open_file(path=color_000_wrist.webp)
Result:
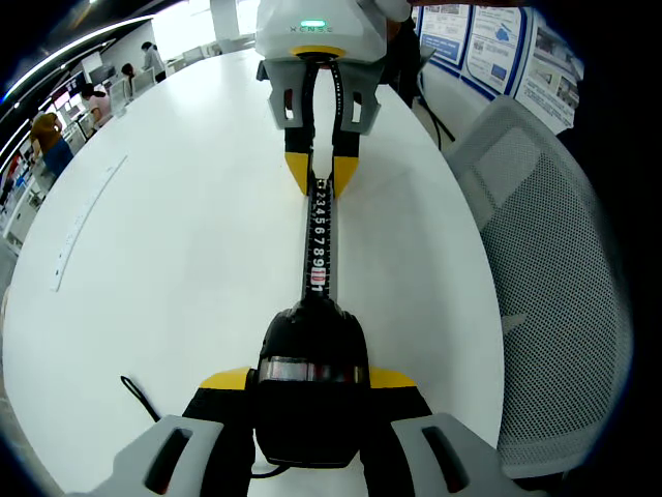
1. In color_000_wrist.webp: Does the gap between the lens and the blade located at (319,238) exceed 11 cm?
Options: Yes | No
Yes
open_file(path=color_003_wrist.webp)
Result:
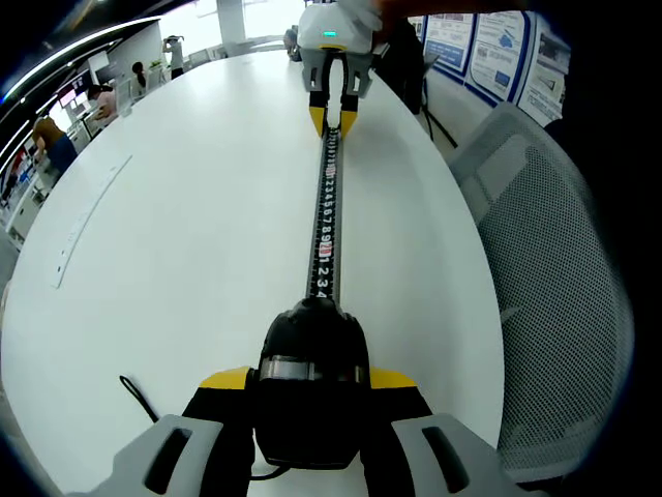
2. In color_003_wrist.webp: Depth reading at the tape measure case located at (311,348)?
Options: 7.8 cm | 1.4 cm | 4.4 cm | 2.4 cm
7.8 cm
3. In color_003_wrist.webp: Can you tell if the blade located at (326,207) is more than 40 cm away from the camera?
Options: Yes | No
No
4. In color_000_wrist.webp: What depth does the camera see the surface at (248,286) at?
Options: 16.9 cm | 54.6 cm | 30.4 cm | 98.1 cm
16.9 cm
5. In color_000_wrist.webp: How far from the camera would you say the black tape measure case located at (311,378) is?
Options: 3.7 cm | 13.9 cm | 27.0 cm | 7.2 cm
7.2 cm
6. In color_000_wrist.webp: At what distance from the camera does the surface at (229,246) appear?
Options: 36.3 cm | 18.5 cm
18.5 cm
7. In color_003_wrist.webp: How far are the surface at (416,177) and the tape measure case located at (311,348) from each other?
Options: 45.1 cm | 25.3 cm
25.3 cm
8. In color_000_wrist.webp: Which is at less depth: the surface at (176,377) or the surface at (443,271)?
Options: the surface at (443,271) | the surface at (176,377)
the surface at (176,377)
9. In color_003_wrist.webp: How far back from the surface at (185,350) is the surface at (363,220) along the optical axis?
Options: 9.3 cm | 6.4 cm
6.4 cm
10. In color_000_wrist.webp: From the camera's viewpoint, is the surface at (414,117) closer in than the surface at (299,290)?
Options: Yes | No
No
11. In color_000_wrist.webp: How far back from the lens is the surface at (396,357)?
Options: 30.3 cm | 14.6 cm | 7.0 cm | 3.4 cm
14.6 cm
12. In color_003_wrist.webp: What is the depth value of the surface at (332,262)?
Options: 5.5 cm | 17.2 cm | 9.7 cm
17.2 cm
